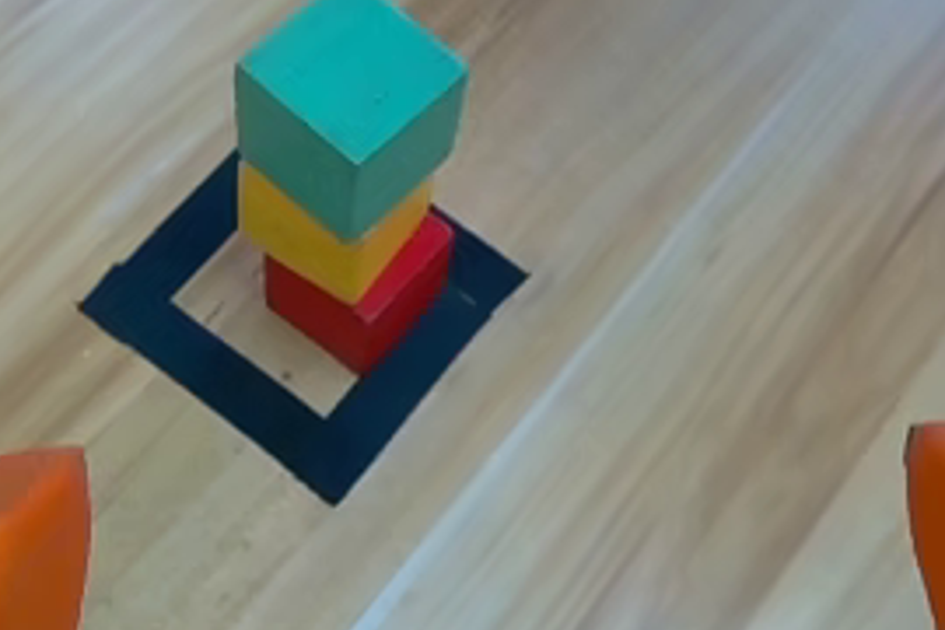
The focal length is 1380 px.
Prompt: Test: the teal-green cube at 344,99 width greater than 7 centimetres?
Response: No

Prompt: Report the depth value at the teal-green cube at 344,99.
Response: 33.0 centimetres

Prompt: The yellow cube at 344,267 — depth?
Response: 37.7 centimetres

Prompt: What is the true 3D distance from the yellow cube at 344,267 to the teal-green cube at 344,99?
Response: 5.8 centimetres

